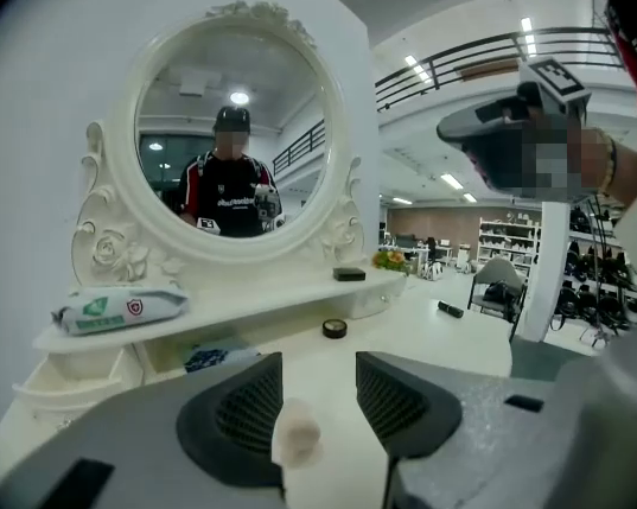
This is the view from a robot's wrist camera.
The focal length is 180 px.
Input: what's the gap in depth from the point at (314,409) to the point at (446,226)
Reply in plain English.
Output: The depth offset of the point at (446,226) relative to the point at (314,409) is 5.013 m.
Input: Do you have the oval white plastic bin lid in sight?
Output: no
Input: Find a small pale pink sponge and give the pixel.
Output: (295,431)
